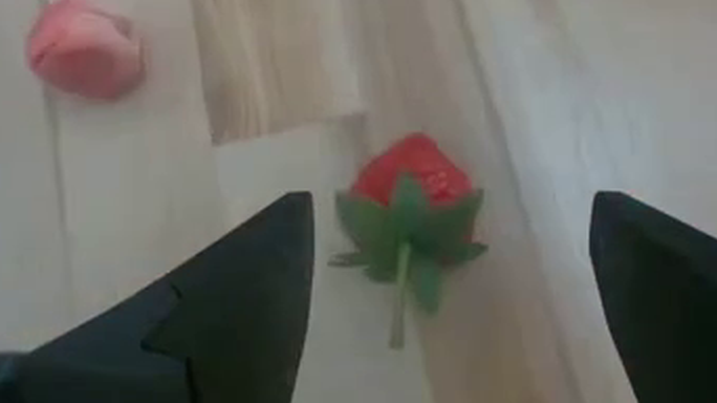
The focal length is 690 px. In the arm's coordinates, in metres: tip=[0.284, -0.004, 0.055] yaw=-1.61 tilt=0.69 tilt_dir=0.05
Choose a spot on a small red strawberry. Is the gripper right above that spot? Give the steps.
Small red strawberry: pixel (409, 208)
Where the gripper would land: (453, 254)
Error right in the image ≈ -0.009 m
Error up in the image ≈ 0.010 m
Image right, in the arm's axes = (cos(yaw), sin(yaw)) = (cos(-1.61), sin(-1.61)) = (-0.039, -0.999)
Image up, in the arm's axes = (-sin(yaw), cos(yaw)) = (0.999, -0.039)
Move = error right × image right + error up × image up = -0.009 × (-0.039, -0.999) + 0.010 × (0.999, -0.039) = (0.010, 0.009) m
New position = tip + move = (0.284, -0.004) + (0.010, 0.009) = (0.294, 0.005) m
Distance to move = √(0.010² + 0.009²) = 0.013 m
Lined up (within 0.02 m)? 0.013 < 0.02, so yes
